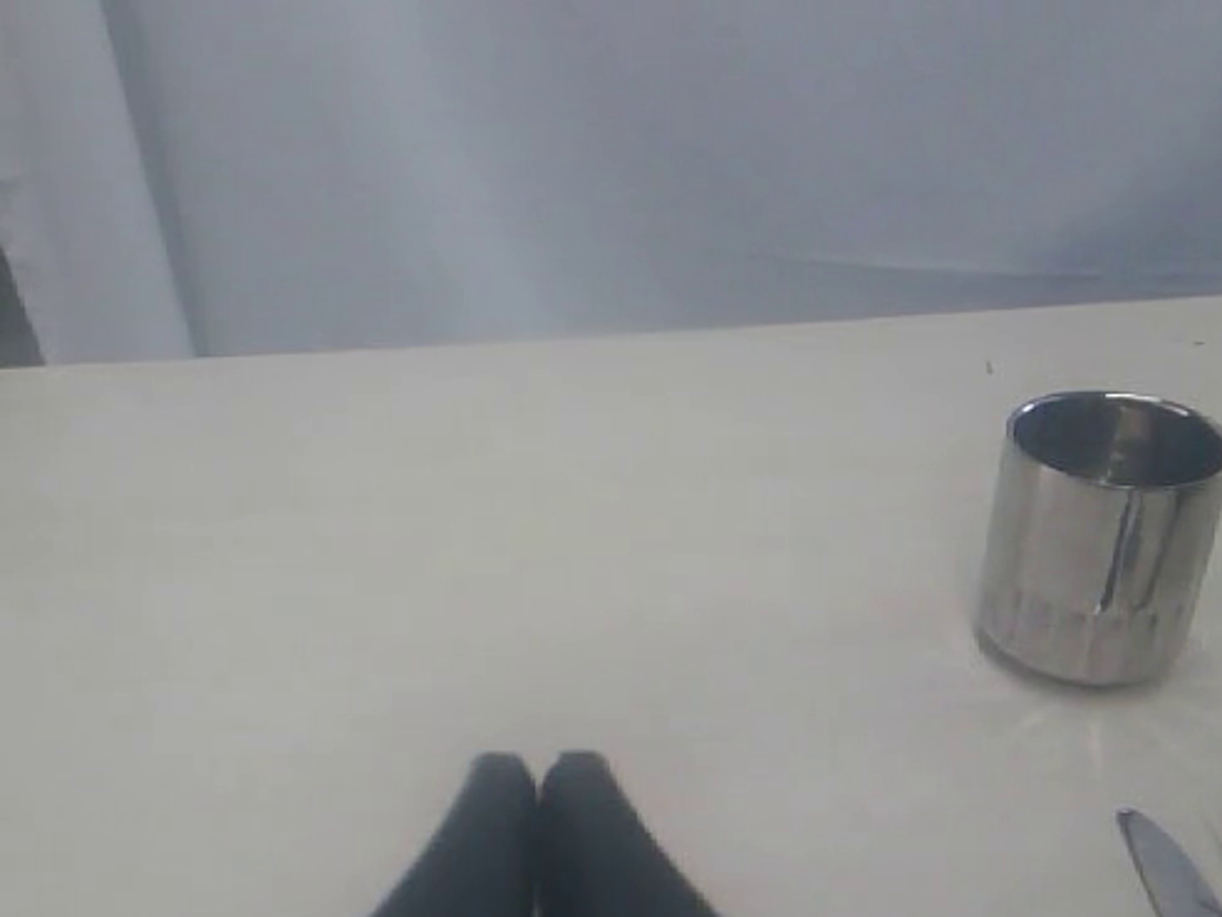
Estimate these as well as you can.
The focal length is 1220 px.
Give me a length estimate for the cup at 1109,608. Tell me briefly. Taking its longest dimension, the cup at 1109,608 measures about 10.1 cm.
